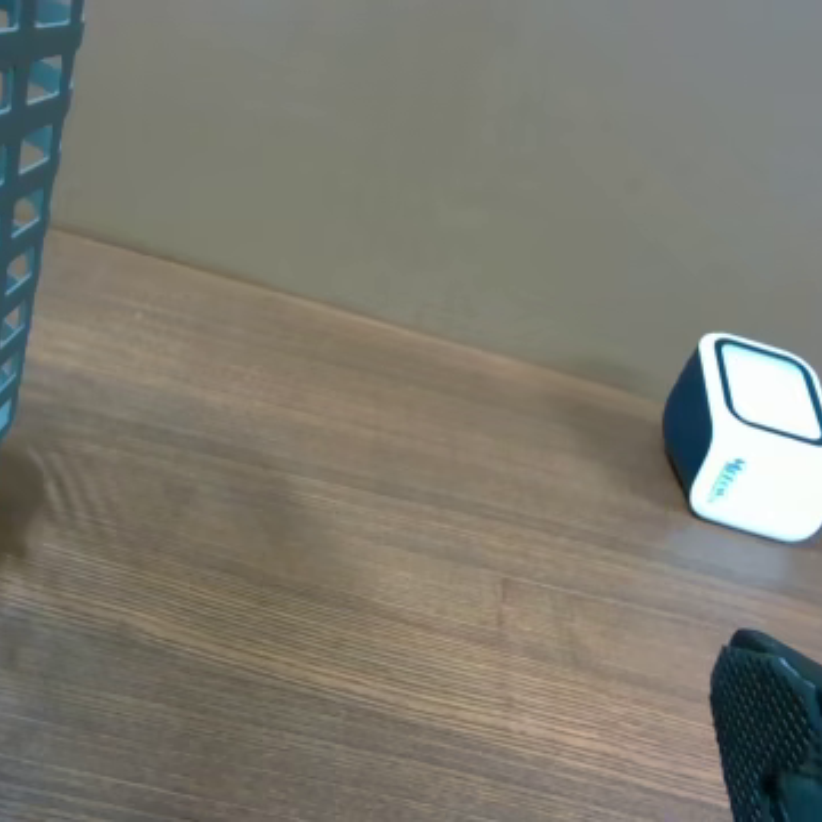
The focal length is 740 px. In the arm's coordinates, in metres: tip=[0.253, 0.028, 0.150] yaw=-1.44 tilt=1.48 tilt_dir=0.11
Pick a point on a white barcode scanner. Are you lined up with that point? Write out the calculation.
White barcode scanner: at (754, 453)
Spot straight below the gripper: below the image
Gap right in the image ~ 0.293 m
Gap up in the image ~ 0.312 m
Image right, in the arm's axes = (cos(yaw), sin(yaw)) = (cos(-1.44), sin(-1.44)) = (0.130, -0.991)
Image up, in the arm's axes = (-sin(yaw), cos(yaw)) = (0.991, 0.130)
Move = gap right * image right + gap up * image up = 0.293 * (0.130, -0.991) + 0.312 * (0.991, 0.130) = (0.347, -0.250) m
Goal = tip + move = (0.253, 0.028) + (0.347, -0.250) = (0.600, -0.222) m
Length of the move = sqrt(0.347**2 + (-0.250)**2) = 0.428 m
Lined up (within 0.02 m)? 0.428 >= 0.02, so no
